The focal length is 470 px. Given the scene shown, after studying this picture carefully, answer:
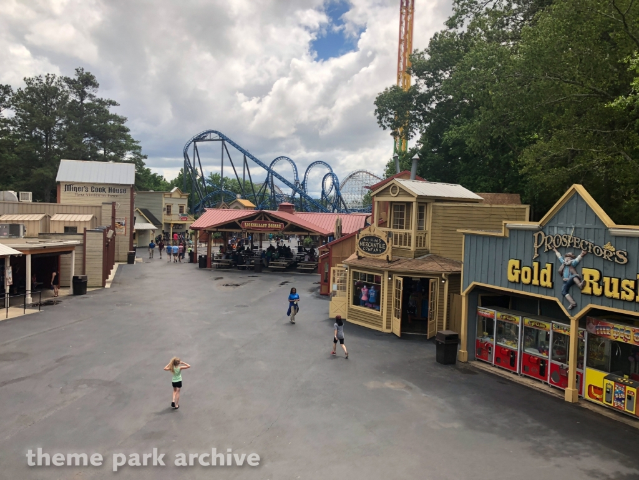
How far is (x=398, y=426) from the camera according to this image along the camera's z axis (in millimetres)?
9727

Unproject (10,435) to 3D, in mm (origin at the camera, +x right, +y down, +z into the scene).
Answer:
(-5831, 3689, 8820)

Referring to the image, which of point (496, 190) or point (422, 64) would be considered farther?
point (422, 64)

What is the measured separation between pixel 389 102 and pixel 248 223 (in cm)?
1630

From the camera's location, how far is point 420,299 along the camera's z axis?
19.9 meters

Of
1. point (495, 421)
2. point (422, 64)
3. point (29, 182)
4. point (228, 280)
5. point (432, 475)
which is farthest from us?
point (29, 182)

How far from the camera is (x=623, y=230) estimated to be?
10094 mm

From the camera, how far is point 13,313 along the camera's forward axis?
63.4ft

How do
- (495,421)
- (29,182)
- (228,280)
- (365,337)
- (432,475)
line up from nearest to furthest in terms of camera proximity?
(432,475) < (495,421) < (365,337) < (228,280) < (29,182)

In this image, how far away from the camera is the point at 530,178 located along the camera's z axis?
22.9 metres

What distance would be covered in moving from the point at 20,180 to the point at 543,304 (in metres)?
64.1

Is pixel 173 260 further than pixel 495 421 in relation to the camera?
Yes

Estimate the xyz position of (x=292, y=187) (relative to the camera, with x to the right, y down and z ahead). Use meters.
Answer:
(-4.01, -7.79, 69.12)

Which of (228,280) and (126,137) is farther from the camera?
(126,137)

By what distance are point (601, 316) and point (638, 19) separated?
10163 mm

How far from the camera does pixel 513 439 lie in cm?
931

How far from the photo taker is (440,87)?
3794cm

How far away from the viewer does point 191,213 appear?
79.0 meters

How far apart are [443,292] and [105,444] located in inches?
491

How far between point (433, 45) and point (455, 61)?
2.81m

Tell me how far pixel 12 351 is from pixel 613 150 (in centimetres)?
2108

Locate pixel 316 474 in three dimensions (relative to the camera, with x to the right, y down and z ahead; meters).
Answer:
(-0.05, 3.91, 7.83)

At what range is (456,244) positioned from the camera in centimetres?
1855
